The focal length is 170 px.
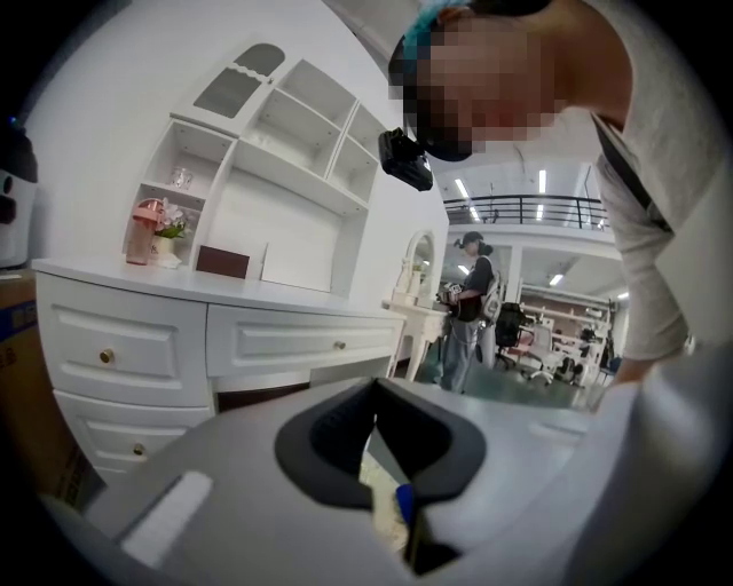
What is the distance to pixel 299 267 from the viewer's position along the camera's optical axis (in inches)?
35.50

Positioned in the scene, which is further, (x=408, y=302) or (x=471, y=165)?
(x=471, y=165)

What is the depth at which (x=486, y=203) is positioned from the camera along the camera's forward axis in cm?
357.3

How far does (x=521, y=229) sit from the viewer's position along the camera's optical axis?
2.742m

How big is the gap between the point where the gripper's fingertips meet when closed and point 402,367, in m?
1.949

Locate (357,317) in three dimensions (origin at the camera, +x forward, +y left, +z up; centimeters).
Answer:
(48.4, 3.5, -7.1)

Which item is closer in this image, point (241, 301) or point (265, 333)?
point (241, 301)

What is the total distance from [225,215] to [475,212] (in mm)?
4907

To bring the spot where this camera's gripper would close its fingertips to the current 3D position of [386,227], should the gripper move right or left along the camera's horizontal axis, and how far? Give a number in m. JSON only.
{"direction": "right", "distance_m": 0.125}

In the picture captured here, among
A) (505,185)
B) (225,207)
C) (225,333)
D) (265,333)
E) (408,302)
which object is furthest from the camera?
(505,185)

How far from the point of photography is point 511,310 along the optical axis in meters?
2.712

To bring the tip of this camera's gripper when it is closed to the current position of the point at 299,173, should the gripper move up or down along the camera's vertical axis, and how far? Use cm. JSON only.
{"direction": "up", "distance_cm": 58.0}

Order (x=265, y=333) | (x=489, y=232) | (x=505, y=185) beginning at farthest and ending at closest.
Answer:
(x=505, y=185) > (x=489, y=232) > (x=265, y=333)

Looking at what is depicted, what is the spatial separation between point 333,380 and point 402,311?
0.723 metres

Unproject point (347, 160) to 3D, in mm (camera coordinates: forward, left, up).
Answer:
(900, 139, 811)

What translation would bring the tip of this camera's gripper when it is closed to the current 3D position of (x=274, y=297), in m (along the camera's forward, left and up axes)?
(0.267, 0.235, 0.043)

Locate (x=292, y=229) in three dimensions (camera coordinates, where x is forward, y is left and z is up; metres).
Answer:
(0.855, 0.419, 0.343)

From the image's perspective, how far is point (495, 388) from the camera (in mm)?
1698

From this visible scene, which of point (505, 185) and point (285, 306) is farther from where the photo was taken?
point (505, 185)

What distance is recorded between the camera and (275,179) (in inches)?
27.21

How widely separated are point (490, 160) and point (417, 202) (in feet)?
14.748

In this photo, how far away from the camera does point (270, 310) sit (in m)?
0.314

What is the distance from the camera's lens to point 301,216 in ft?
2.890

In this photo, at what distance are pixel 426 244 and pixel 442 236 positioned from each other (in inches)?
18.54

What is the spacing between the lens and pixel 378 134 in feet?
3.023

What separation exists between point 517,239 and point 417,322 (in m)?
3.391

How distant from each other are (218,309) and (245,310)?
0.050m
